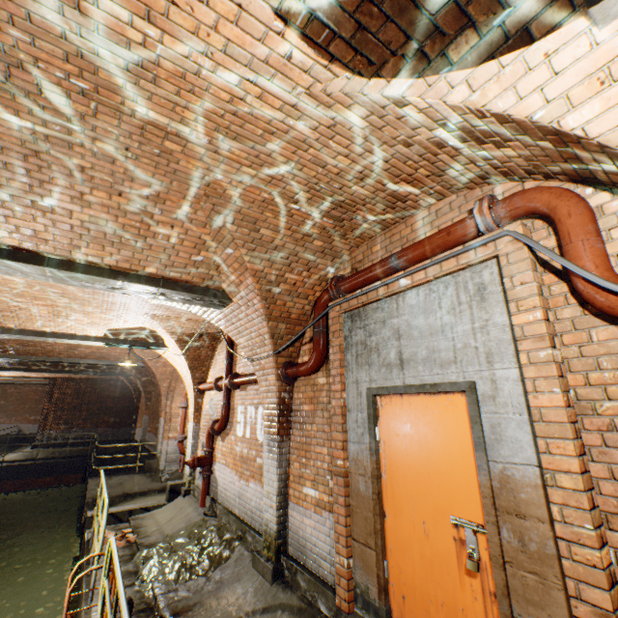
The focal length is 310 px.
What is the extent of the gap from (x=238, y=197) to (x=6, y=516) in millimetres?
21060

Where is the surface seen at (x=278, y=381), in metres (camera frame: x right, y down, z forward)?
(-0.48, 1.16, 4.92)

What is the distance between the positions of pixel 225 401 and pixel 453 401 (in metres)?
5.58

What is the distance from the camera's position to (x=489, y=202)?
254 centimetres

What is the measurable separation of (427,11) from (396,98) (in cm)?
44

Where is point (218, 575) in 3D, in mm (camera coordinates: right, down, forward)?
(-1379, 4077, 4719)

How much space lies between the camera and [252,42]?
1.75 m

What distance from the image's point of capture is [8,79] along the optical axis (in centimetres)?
203

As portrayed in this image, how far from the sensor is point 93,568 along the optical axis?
3.79 m

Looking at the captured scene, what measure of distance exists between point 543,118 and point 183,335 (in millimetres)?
8078

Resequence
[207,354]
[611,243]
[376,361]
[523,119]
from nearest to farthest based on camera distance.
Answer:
[523,119] → [611,243] → [376,361] → [207,354]

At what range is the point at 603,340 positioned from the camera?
1.99 metres

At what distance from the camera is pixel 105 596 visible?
10.9 ft

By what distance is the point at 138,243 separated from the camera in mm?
3711

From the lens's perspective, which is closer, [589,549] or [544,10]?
[544,10]

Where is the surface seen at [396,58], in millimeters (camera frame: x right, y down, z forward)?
(495, -1419, 1750)

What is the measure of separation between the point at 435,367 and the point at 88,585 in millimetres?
6384

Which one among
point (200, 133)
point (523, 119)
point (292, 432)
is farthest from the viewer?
point (292, 432)

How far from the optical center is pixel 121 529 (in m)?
7.12

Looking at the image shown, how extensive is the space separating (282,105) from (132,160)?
1.46m

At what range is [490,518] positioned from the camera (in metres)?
2.26

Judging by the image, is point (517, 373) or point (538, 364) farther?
point (517, 373)

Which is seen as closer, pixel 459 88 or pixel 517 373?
pixel 459 88
